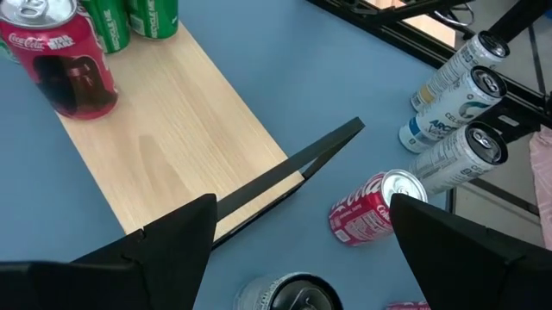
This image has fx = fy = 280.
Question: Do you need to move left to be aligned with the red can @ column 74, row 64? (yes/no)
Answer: Yes

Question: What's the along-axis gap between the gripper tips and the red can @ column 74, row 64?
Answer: Approx. 170 mm.

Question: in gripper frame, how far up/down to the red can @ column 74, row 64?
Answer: Up 50 mm.

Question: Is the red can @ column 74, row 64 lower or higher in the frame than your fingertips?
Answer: Higher.

